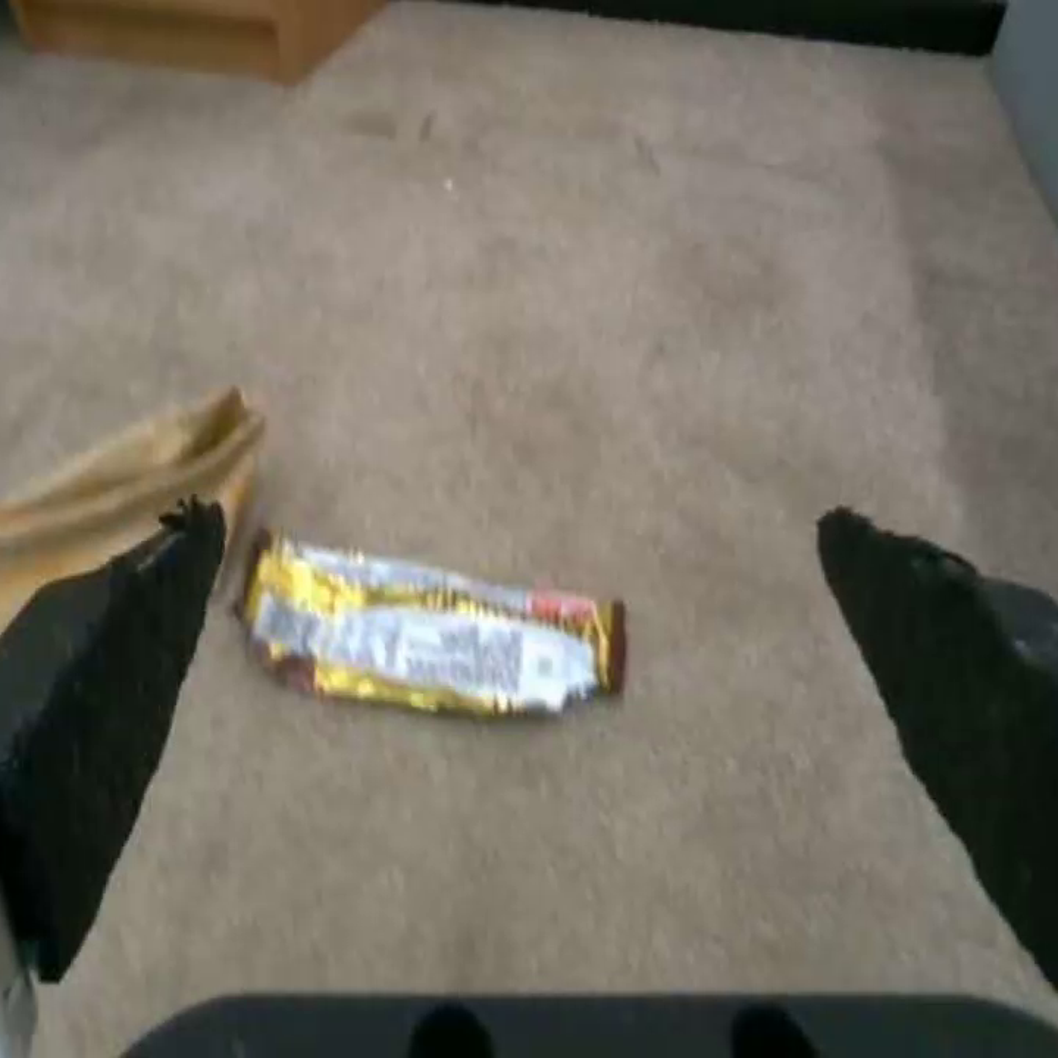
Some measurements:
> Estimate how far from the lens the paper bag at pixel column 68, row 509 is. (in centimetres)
38.4
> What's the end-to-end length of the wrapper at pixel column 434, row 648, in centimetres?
20.3
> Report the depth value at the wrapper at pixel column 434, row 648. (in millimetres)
377
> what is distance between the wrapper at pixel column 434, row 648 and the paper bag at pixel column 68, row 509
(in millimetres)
204
